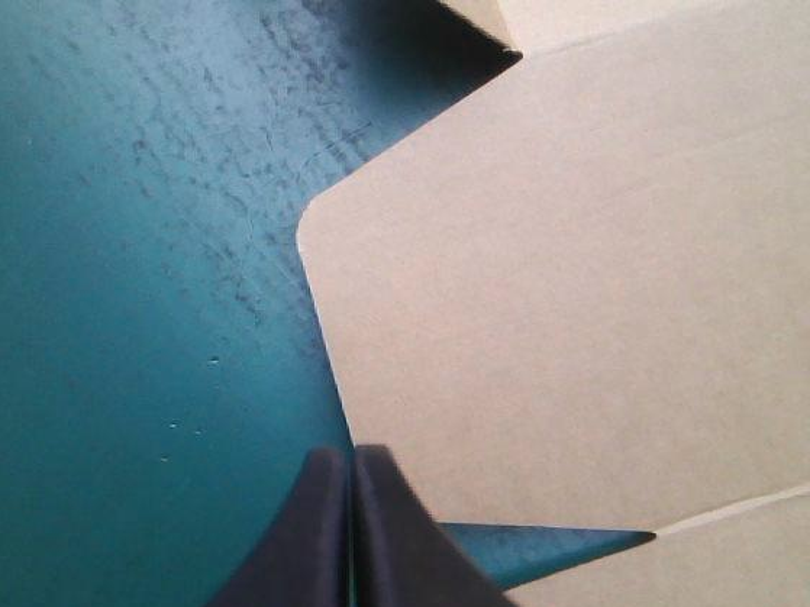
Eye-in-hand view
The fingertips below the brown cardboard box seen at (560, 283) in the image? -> Yes.
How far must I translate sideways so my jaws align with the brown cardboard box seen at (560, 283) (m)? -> Right 0.084 m.
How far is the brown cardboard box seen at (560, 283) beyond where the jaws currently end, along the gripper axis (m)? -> Approximately 0.161 m.
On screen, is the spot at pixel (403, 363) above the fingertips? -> Yes.
